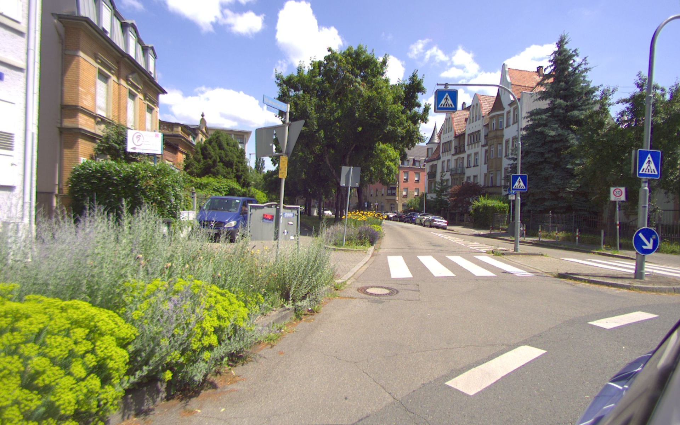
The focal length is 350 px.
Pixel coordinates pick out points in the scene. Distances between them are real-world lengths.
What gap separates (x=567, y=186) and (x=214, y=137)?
25.7 m

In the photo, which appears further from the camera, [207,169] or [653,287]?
[207,169]

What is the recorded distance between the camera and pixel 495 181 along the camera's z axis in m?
43.5

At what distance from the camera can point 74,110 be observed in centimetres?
1333

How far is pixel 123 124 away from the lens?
14653mm

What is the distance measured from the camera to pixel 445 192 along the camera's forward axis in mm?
52843

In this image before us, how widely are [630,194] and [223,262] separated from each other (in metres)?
18.0

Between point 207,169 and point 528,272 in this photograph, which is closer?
point 528,272

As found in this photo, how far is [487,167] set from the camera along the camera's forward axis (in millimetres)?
48664

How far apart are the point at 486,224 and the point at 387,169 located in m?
12.4

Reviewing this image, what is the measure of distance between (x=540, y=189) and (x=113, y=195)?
26703 mm

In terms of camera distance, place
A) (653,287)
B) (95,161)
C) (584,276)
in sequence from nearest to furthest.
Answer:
(653,287) → (584,276) → (95,161)

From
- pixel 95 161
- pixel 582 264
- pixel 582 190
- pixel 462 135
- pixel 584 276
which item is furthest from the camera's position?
pixel 462 135

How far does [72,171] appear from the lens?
41.3ft

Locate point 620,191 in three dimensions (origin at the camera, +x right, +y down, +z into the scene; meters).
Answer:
(12.64, -0.71, 15.60)

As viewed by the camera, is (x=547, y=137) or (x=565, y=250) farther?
(x=547, y=137)

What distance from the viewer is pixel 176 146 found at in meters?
24.7

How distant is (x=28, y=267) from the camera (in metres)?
2.79

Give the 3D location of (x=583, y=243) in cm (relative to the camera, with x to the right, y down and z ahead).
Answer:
(1352, 184, 1913)

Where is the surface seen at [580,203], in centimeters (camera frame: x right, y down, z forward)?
(1702, -30, 2445)

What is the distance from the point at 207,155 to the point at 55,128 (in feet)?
38.8

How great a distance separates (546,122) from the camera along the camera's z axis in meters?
26.1

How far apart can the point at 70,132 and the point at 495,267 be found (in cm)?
1542
